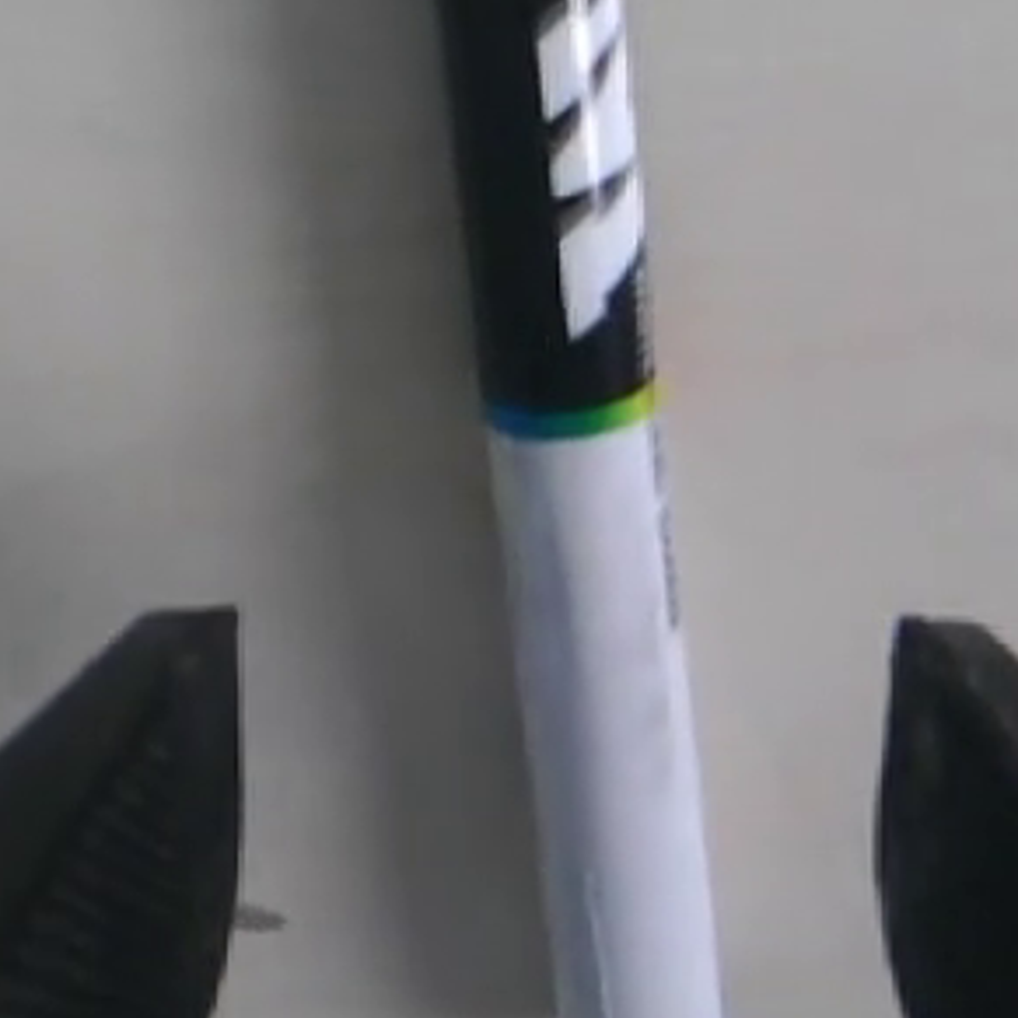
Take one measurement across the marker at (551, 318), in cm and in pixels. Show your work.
True size ≈ 1.4 cm
Edges: (474, 327), (648, 308)
Size in the image = √((648 − 474)² + (327 − 308)²) = 175 px
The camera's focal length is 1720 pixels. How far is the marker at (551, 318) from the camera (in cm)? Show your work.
Distance = focal length × true size / size in the image = 1720 × 1.4 / 175 = 13.8 cm
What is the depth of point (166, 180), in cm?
14.3
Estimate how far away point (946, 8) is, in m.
0.14
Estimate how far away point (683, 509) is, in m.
0.16
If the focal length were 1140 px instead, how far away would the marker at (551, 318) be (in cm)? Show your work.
Distance = focal length × true size / size in the image = 1140 × 1.4 / 175 = 9.1 cm
